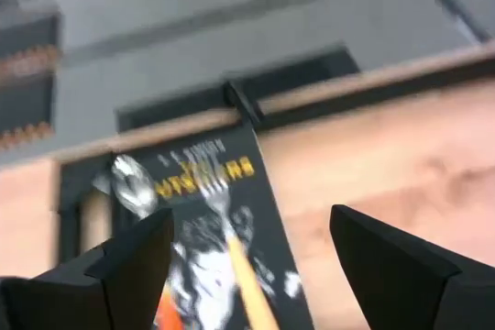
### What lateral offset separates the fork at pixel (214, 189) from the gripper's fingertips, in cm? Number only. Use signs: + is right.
-2.1

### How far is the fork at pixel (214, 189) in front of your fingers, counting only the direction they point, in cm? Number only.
17.2

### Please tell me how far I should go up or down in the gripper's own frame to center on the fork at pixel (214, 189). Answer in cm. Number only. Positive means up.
-6.5

